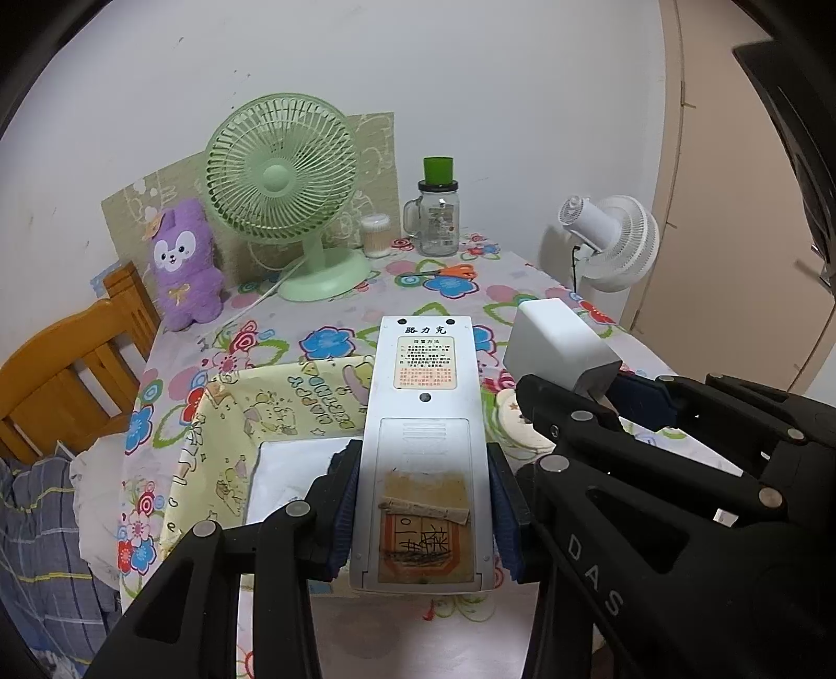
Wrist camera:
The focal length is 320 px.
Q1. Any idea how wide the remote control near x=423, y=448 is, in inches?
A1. 1.7 in.

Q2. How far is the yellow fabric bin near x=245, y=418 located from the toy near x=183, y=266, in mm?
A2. 345 mm.

